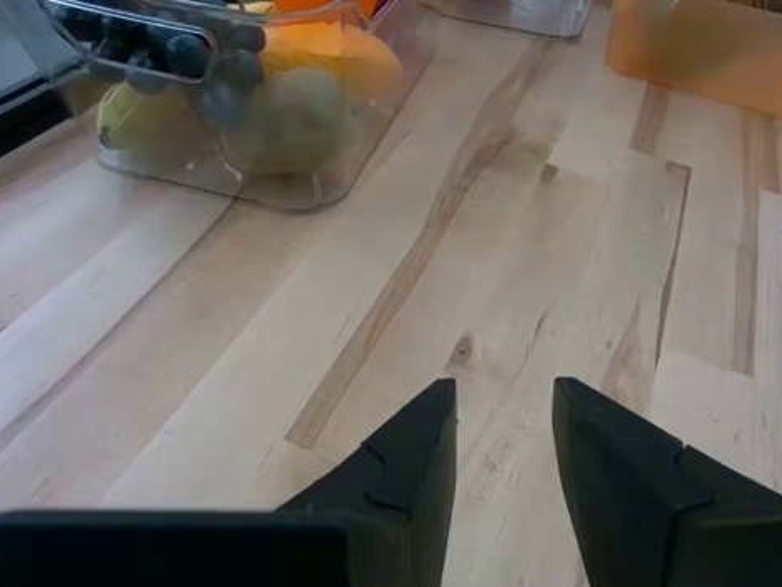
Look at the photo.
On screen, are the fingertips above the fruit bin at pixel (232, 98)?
no
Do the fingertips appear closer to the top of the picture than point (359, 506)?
yes
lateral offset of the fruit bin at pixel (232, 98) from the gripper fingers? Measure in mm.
114 millimetres to the left
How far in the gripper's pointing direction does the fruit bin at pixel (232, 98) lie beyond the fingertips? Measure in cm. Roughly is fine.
16 centimetres
